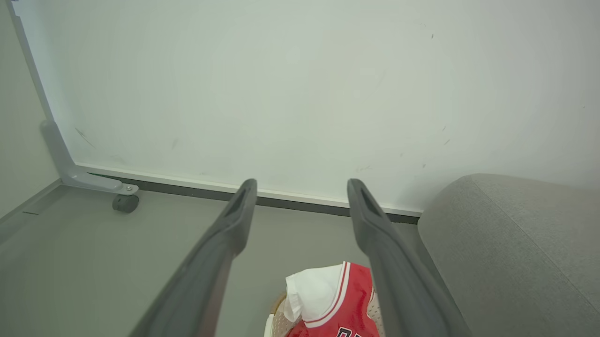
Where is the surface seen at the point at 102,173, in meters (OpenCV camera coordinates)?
(-0.608, -0.012, 0.662)

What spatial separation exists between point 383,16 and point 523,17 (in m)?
0.334

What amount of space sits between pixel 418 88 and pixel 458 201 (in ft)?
1.001

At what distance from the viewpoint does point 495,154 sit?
2.263 ft

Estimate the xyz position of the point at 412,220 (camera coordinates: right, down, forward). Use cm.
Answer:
(41.1, 15.9, 83.2)

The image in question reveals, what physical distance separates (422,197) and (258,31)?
0.711 metres

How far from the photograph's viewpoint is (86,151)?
637 mm

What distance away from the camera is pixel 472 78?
22.17 inches

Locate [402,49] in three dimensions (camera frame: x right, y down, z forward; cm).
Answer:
(24.0, -30.4, 52.4)

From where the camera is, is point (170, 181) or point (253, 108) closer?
point (253, 108)

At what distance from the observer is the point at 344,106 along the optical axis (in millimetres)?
597

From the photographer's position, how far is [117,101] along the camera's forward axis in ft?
1.855

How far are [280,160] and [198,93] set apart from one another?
0.925 ft

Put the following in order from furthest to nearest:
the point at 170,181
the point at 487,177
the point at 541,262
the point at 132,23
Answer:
the point at 170,181
the point at 487,177
the point at 132,23
the point at 541,262

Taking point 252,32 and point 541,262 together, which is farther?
point 252,32

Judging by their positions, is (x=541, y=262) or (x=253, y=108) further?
(x=253, y=108)

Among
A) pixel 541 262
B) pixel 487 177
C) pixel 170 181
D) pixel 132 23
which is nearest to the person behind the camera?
pixel 541 262

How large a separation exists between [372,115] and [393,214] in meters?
0.383

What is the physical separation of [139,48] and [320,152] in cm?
51.7

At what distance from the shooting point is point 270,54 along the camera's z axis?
523 millimetres

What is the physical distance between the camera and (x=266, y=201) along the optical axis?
0.768 meters

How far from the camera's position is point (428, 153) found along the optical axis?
2.236ft

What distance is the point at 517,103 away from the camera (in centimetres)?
60.0
